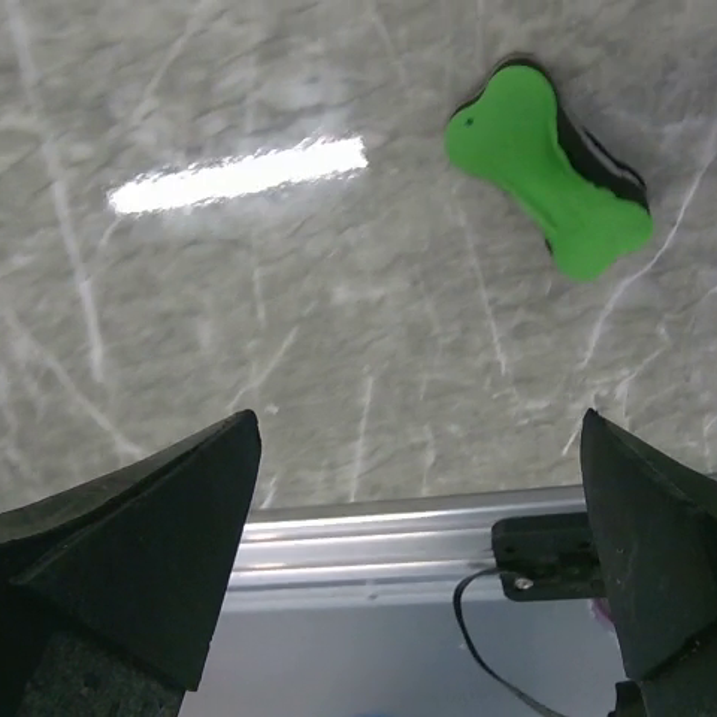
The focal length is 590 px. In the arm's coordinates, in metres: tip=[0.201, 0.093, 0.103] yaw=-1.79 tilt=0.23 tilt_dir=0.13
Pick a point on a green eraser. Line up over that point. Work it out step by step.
Green eraser: at (550, 166)
Where the gripper would land: (446, 250)
Error right in the picture ≈ 0.034 m
Error up in the picture ≈ 0.041 m
Picture right, in the arm's axes = (cos(yaw), sin(yaw)) = (cos(-1.79), sin(-1.79)) = (-0.217, -0.976)
Picture up, in the arm's axes = (-sin(yaw), cos(yaw)) = (0.976, -0.217)
Move = error right * picture right + error up * picture up = 0.034 * (-0.217, -0.976) + 0.041 * (0.976, -0.217) = (0.033, -0.042) m
New position = tip + move = (0.201, 0.093) + (0.033, -0.042) = (0.234, 0.051) m
Distance to move = sqrt(0.033^2 + (-0.042)^2) = 0.053 m
Lined up before moving (within 0.02 m)? 0.053 >= 0.02, so no
